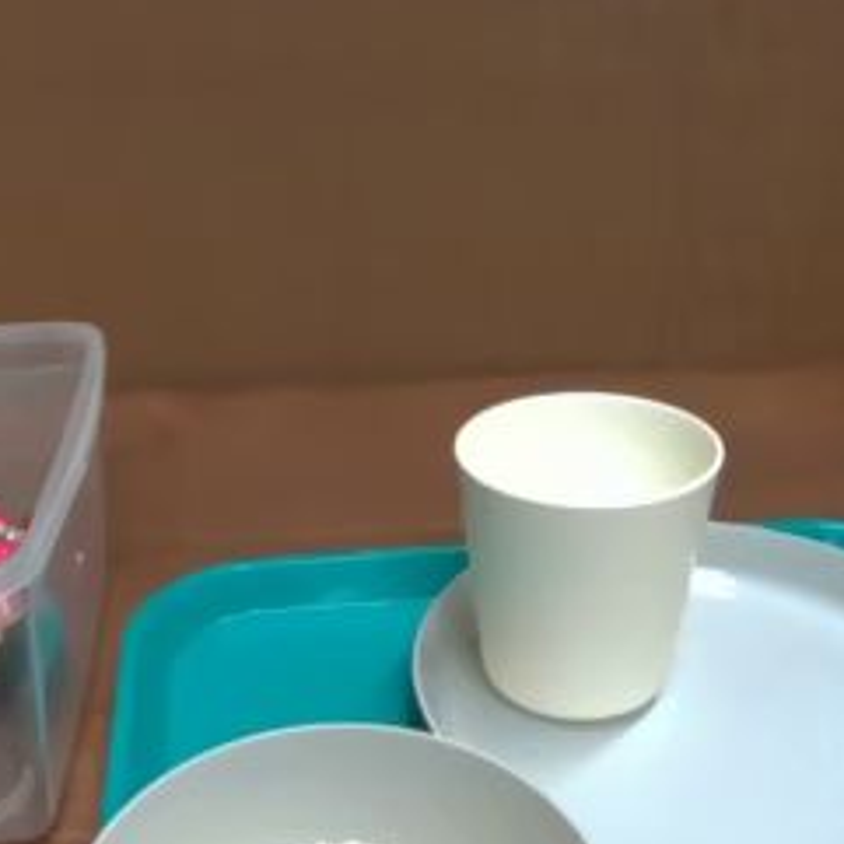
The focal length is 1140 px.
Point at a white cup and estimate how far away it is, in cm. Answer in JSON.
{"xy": [590, 464], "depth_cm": 35.9}
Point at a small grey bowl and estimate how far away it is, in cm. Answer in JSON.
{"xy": [323, 782], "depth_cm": 30.0}
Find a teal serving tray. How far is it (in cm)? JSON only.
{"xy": [271, 642], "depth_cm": 41.0}
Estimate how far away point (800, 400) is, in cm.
57.1
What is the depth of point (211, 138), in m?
0.57
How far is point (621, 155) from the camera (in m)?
0.56
